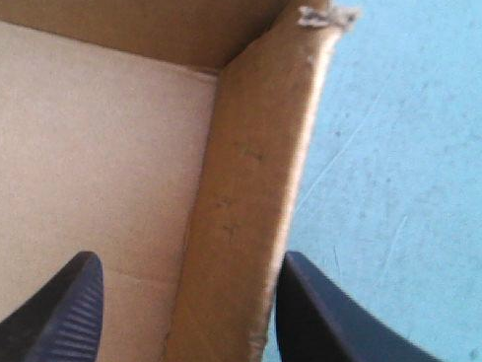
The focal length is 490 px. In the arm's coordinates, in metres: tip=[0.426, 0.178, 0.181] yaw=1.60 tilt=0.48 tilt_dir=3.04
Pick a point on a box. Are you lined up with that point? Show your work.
Box: at (109, 100)
Spot straight below the gripper: (170, 256)
Offset right in the picture ≈ -0.027 m
Offset up in the picture ≈ 0.067 m
Picture right, in the arm's axes = (cos(yaw), sin(yaw)) = (cos(1.60), sin(1.60)) = (-0.029, 1.000)
Picture up, in the arm's axes = (-sin(yaw), cos(yaw)) = (-1.000, -0.029)
Move = offset right × picture right + offset up × picture up = -0.027 × (-0.029, 1.000) + 0.067 × (-1.000, -0.029) = (-0.066, -0.029) m
Goal = tip + move = (0.426, 0.178) + (-0.066, -0.029) = (0.360, 0.149) m
Length of the move = √((-0.066)² + (-0.029)²) = 0.072 m
Lined up (within 0.02 m)? 0.072 ≥ 0.02, so no
